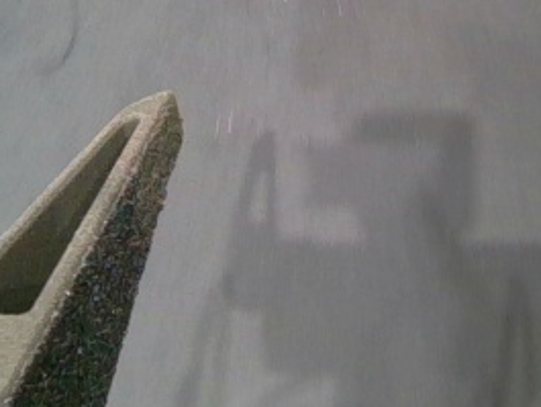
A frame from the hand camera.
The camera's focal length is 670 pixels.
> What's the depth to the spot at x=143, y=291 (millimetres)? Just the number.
247
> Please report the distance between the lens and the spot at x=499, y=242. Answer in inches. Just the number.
8.8
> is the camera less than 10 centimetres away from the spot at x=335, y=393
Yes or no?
no
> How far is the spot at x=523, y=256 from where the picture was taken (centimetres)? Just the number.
22.2
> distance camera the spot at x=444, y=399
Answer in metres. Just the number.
0.232
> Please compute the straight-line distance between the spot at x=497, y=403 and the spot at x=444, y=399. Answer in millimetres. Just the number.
19
